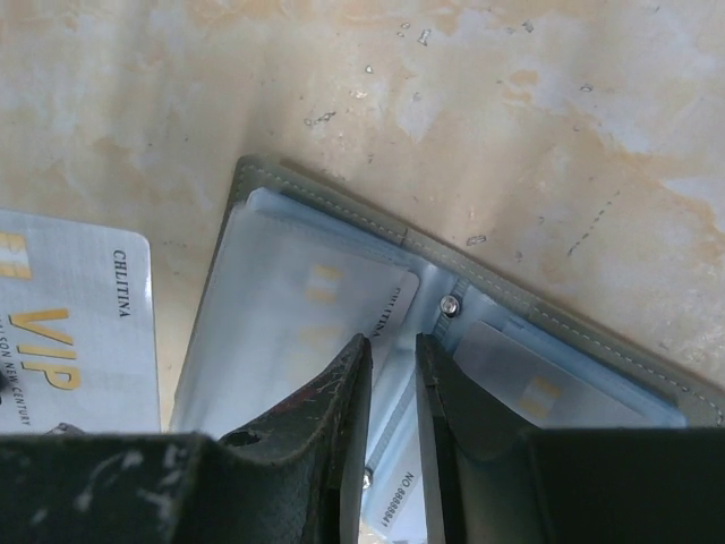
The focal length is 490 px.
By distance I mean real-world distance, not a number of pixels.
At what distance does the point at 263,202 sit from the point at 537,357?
0.323ft

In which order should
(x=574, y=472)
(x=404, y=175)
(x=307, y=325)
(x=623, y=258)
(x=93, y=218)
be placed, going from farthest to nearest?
(x=93, y=218), (x=307, y=325), (x=404, y=175), (x=623, y=258), (x=574, y=472)

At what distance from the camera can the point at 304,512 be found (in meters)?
0.062

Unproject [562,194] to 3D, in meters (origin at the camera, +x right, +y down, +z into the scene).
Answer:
(0.054, -0.021, 0.128)

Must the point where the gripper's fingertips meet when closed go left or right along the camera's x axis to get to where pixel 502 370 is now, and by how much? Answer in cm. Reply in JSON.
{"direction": "right", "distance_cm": 3.1}

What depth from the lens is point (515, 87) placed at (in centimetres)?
12.8

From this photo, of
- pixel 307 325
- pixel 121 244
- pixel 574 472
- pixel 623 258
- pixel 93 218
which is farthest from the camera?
pixel 93 218

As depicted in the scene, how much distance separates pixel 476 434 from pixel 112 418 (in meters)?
0.101

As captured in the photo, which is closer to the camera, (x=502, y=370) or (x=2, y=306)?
(x=2, y=306)

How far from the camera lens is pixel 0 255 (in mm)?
104

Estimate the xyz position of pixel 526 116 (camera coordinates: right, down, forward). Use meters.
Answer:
(0.044, -0.042, 0.128)

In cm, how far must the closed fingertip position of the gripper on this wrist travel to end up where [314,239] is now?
4.1

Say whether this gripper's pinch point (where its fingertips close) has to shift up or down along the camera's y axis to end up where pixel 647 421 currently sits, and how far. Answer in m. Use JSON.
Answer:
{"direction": "down", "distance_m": 0.020}

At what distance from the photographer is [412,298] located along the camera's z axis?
0.501ft

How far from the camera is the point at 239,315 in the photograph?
0.570 ft

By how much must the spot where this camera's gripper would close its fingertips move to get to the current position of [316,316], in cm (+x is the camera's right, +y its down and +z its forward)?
(-2.5, -0.7, 1.7)

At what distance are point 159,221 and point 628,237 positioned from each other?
0.165m

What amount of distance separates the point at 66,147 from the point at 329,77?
0.414 feet

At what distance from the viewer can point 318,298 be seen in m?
0.163

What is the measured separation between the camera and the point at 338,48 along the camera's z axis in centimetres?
14.9

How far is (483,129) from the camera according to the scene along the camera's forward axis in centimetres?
13.4

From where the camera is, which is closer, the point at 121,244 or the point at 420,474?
the point at 121,244

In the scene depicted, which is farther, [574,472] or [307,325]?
[307,325]

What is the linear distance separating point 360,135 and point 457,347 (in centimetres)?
7.1

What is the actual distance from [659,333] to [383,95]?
0.102 meters

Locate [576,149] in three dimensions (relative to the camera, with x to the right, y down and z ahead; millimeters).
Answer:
(56, -32, 124)

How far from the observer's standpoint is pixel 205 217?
18.6cm
